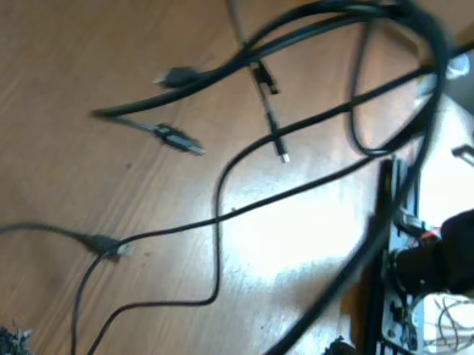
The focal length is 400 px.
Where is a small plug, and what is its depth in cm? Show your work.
Location: (174, 138)
Edge pixels: (155, 128), (203, 152)
Size in pixels = sqrt((203 - 155)^2 + (152 - 128)^2) = 54 px
True size: about 6.5 cm
Distance from the camera = focal length * true size / size in pixels = 400 * 6.5 / 54 = 48.1 cm
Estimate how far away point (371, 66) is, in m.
0.71
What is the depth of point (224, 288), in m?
0.43
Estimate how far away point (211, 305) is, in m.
0.42
